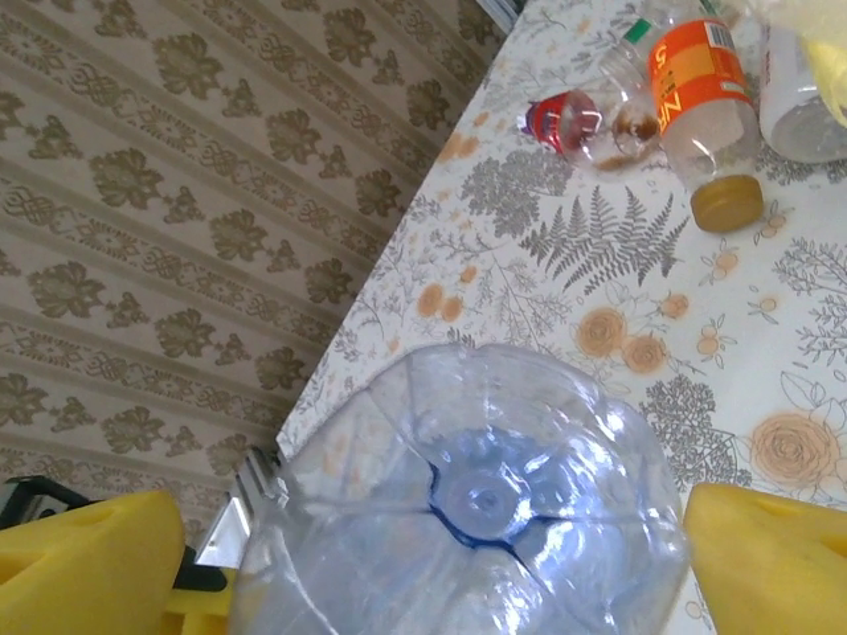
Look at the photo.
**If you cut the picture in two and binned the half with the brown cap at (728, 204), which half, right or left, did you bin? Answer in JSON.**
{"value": "right"}

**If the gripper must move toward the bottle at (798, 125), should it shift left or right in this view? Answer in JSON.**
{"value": "right"}

